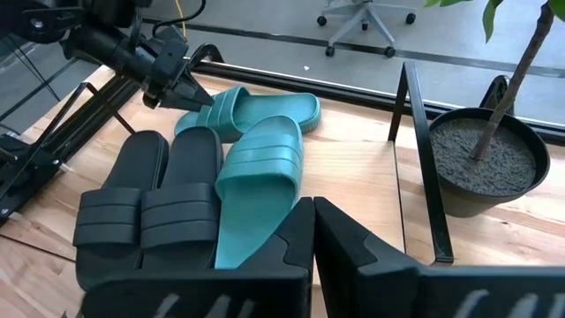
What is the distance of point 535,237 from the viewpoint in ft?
1.15

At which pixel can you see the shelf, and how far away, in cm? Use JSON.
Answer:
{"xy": [353, 180], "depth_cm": 38.1}

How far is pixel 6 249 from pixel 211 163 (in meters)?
0.40

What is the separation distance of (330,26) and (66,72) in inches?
96.43

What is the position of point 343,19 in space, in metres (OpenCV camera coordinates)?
(0.474, -1.184, 2.422)

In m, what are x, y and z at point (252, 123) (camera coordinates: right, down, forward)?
(-0.063, -0.064, 0.508)

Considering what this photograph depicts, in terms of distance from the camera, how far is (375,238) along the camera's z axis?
71 millimetres

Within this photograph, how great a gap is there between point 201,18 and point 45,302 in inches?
115.81

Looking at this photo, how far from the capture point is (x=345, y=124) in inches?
19.53

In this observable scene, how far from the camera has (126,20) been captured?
0.41 metres

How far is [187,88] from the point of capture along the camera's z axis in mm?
448

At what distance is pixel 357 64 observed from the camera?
205.1cm

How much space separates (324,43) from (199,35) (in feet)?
3.89

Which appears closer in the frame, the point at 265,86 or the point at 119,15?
the point at 119,15

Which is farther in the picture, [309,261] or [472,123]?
[472,123]

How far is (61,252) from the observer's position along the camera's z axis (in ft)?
1.46

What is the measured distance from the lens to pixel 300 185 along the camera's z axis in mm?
363

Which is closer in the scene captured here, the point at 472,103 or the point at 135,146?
the point at 135,146
